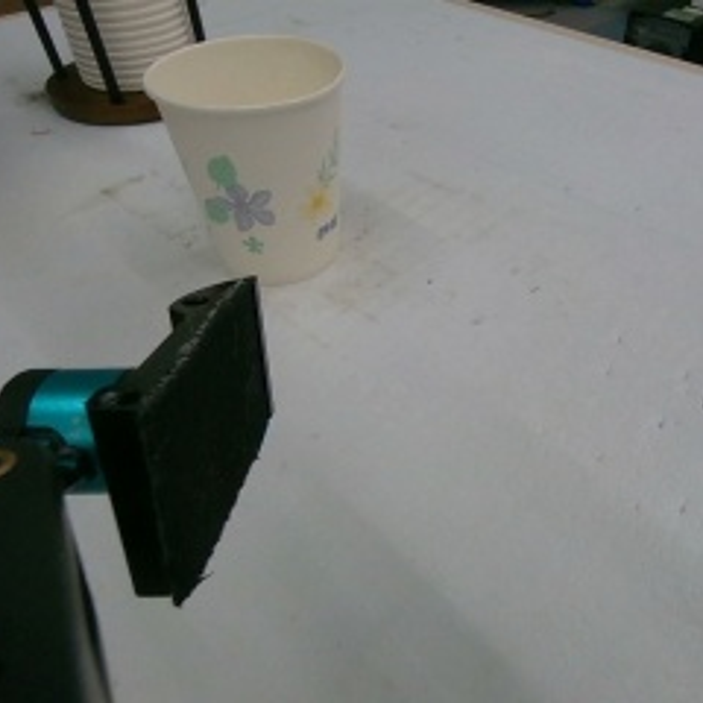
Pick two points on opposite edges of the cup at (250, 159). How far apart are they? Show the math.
Real size ≈ 5.6 cm
Edges: (183, 159), (338, 159)
Size in the image = 338 - 183 = 155 px
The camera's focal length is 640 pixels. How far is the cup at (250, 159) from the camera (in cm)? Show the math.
Distance from the camera = focal length × real size / size in the image = 640 × 5.6 / 155 = 23.1 cm
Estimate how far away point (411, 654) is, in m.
0.162
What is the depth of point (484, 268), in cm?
27.9
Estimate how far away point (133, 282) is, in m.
0.270
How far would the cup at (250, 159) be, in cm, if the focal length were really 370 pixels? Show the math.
Distance from the camera = focal length × real size / size in the image = 370 × 5.6 / 155 = 13.4 cm
